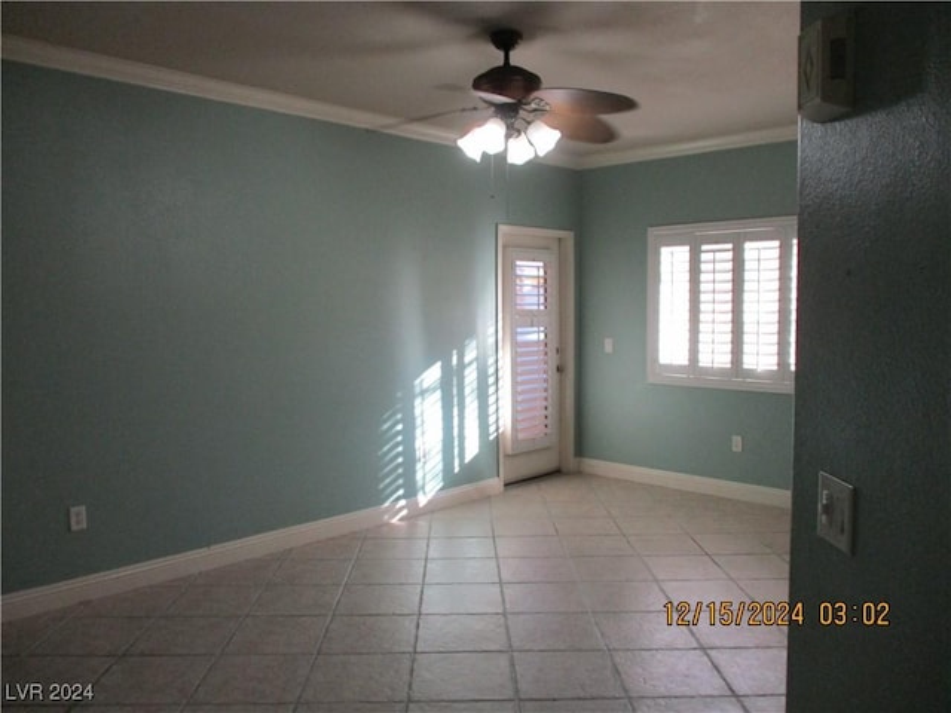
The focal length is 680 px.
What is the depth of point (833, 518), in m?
1.170
